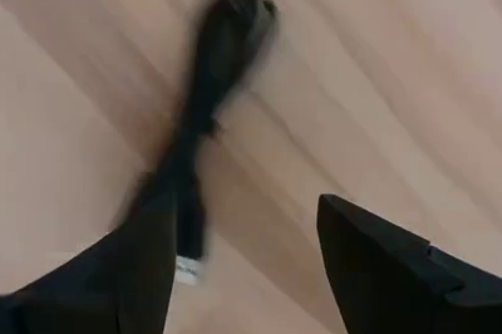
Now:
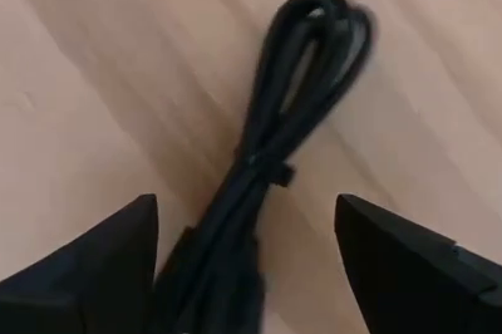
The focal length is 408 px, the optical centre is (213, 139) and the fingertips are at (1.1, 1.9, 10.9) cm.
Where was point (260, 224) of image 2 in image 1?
[198, 167]
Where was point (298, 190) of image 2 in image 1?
[227, 140]
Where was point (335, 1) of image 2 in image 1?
[250, 1]
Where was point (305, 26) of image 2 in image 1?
[229, 21]
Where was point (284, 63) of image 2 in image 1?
[216, 49]
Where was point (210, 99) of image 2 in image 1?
[150, 65]
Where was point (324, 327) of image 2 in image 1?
[255, 241]
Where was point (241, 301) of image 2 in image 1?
[188, 225]
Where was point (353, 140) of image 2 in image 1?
[270, 100]
